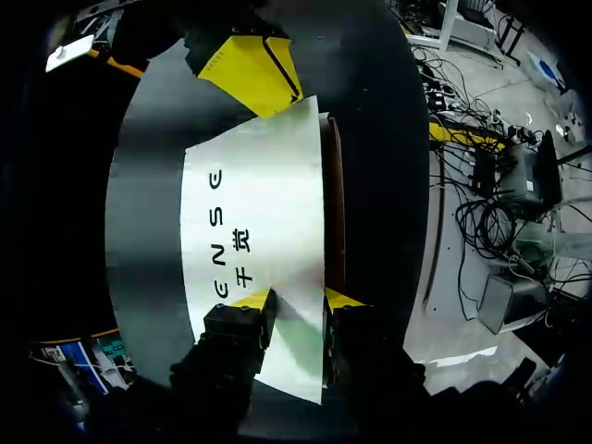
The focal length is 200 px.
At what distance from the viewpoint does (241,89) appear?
69 mm

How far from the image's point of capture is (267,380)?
105 mm

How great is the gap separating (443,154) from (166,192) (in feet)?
3.17

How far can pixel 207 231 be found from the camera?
0.13 meters

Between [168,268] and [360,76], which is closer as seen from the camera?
[360,76]

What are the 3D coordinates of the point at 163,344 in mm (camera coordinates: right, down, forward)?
(-245, 232, 236)

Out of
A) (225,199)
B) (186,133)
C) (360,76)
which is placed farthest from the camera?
(186,133)

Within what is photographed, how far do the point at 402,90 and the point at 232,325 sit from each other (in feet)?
0.69

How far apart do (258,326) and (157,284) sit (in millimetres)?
256

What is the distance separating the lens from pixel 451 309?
605 millimetres

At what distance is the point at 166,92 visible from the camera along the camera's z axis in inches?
10.05

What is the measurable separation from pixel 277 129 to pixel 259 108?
2.3 centimetres

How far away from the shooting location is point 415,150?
0.425 feet

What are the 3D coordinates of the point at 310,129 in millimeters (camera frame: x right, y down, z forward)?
(7, -47, 96)

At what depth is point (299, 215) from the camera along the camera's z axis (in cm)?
9.8

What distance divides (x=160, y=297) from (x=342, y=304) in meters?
0.28

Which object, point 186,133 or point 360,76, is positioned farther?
point 186,133

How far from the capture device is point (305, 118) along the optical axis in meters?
0.10

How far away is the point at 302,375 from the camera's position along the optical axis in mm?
98

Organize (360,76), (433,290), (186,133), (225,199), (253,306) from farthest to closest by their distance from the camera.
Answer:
(433,290), (186,133), (360,76), (225,199), (253,306)

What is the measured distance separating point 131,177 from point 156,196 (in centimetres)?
13.5

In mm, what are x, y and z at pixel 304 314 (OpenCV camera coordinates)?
(4, 52, 96)
